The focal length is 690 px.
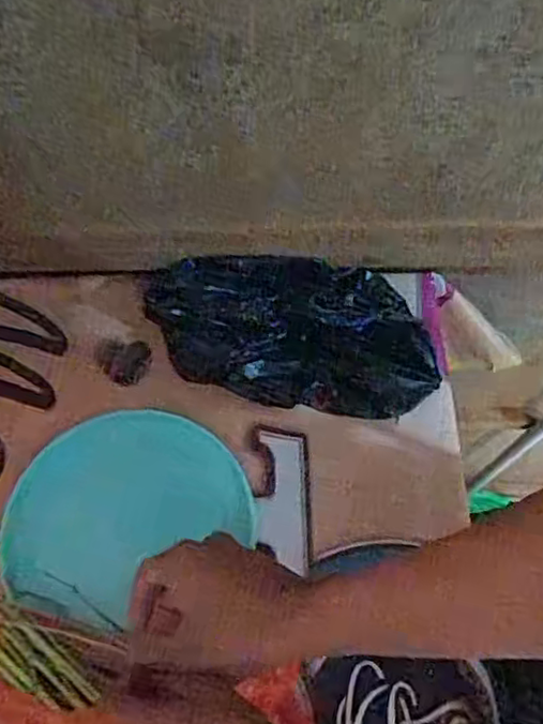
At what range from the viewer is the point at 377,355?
57.8 cm

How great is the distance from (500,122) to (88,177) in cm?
31.9

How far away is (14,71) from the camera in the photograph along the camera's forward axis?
468mm

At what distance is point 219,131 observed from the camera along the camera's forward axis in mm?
503

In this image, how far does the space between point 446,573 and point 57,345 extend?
0.42m

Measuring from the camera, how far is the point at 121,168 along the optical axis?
0.54 m

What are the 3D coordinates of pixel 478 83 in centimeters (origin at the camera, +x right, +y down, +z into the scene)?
(14.0, -18.8, 45.5)

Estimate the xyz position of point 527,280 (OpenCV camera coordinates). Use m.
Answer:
(0.249, -0.080, 0.662)

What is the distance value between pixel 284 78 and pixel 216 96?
50 millimetres

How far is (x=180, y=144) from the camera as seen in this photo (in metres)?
0.52

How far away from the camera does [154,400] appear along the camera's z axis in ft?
1.93

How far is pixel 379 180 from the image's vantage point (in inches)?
21.20

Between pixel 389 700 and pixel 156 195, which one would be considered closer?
pixel 389 700

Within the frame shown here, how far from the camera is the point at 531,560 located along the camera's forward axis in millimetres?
310

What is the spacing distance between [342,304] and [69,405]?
24.9 cm

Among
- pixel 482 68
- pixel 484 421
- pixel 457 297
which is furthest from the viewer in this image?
pixel 484 421

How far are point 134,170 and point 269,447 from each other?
0.812 ft

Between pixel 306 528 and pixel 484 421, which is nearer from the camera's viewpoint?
pixel 306 528

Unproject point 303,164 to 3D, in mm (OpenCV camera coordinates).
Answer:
(25, -152, 527)

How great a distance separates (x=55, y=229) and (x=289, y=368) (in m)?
0.23

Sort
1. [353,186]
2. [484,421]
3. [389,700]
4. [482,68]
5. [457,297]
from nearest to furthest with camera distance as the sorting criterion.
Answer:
1. [482,68]
2. [389,700]
3. [353,186]
4. [457,297]
5. [484,421]

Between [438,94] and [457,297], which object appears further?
[457,297]

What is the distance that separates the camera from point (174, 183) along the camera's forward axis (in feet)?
1.82
